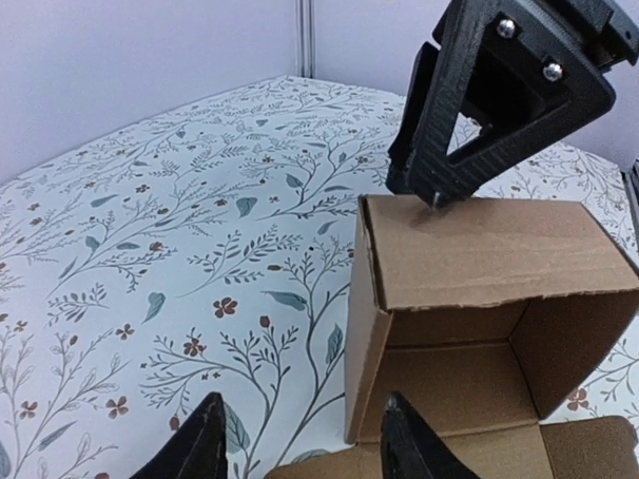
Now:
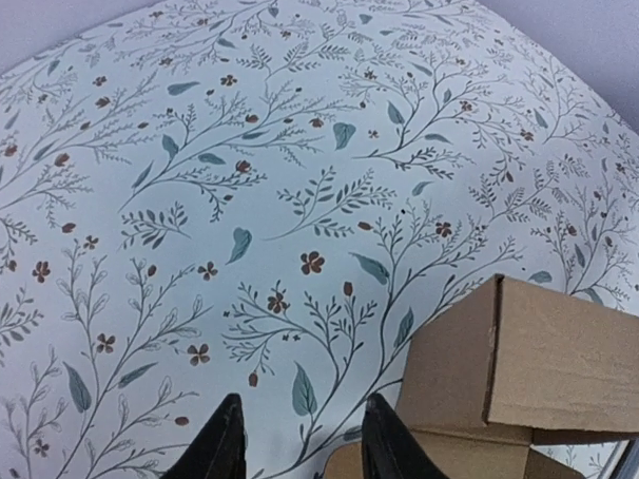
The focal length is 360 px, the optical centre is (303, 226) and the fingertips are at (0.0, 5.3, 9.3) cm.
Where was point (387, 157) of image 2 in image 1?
[289, 212]
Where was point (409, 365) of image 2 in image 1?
[346, 374]
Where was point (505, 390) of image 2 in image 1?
[402, 278]
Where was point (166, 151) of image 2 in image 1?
[88, 247]
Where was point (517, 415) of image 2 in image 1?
[429, 297]
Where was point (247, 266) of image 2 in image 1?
[162, 321]
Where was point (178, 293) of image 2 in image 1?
[97, 355]
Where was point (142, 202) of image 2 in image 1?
[67, 287]
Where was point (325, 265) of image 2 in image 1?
[238, 306]
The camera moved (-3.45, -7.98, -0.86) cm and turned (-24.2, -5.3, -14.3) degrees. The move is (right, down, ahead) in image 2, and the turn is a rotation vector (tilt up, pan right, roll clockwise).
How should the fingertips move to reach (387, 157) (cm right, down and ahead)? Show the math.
In image 1: (289, 212)
Lens distortion: small
Corrected for the turn = (289, 212) rotated by (24.2, 5.3, 14.3) degrees = (348, 50)
Shift in y = 50 - 157 = -107 px
Pixels from centre = 50 - 226 = -176 px
Depth = (focal length * move down - pixels from centre * move ahead) / shift = (360 * (-7.98) - (-176) * (-0.86)) / (-107) = (-2872.8 - 151.36) / (-107) = -3024.16 / (-107) = 28.3 cm
Right of the camera: about 6.8 cm
Down from the camera: about -5.5 cm
Offset = (right, down, depth) - fingertips = (6.8, -5.5, 28.3) - (0.0, 5.3, 9.3) = (6.8, -10.8, 19.0) cm
Would closing now pinch that exact spot? no
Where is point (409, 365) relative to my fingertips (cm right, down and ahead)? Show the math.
In image 1: (346, 374)
Lens distortion: noticeable, but triangulation still works here
Corrected for the turn = (346, 374) rotated by (24.2, 5.3, 14.3) degrees = (358, 226)
Shift in y = 226 - 365 = -139 px
Pixels from centre = 226 - 226 = 0 px
Depth = (focal length * move down - pixels from centre * move ahead) / shift = (360 * (-7.98) - 0 * (-0.86)) / (-139) = (-2872.8 - 0) / (-139) = -2872.8 / (-139) = 20.7 cm
Right of the camera: about 6.6 cm
Down from the camera: about 8.7 cm
Offset = (right, down, depth) - fingertips = (6.6, 8.7, 20.7) - (0.0, 5.3, 9.3) = (6.6, 3.4, 11.4) cm
Would closing now pinch that exact spot? no
